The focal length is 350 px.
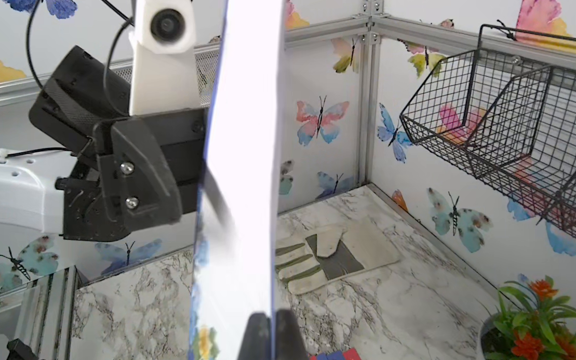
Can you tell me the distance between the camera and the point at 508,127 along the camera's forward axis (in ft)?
1.819

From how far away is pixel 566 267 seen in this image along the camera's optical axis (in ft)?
1.897

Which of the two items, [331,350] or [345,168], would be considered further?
[345,168]

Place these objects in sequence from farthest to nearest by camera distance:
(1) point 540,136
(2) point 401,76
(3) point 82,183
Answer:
(2) point 401,76 > (1) point 540,136 > (3) point 82,183

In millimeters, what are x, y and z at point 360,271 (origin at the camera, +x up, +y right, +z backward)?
(-160, 136, -714)

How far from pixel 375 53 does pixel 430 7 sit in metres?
0.172

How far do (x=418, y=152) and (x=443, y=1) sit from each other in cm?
29.5

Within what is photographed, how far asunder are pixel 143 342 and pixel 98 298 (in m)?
0.147

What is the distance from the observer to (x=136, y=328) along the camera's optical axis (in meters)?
0.628

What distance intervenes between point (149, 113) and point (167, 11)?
0.058 m

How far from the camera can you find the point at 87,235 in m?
0.298

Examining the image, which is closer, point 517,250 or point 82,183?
point 82,183

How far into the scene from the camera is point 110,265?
776 mm

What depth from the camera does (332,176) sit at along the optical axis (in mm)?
955

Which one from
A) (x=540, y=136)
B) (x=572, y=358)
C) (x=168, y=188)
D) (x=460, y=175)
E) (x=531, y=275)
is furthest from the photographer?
(x=460, y=175)

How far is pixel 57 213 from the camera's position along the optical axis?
280 mm

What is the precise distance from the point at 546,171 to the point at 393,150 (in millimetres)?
353

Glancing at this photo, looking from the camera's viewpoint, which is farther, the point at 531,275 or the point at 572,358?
the point at 531,275

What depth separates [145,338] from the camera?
61.1 centimetres

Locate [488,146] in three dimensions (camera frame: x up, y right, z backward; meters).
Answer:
(0.056, 0.325, -0.596)

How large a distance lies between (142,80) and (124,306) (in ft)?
1.909

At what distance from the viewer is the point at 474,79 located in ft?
1.859

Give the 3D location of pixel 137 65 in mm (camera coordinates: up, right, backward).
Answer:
(63, -89, -193)
